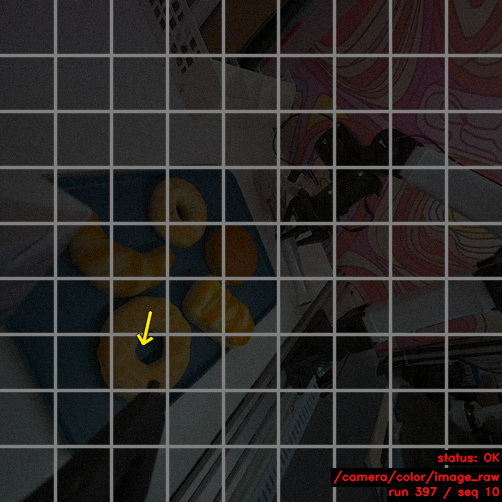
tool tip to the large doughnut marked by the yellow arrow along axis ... 18.5 cm
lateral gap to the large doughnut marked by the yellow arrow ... left: 15.7 cm
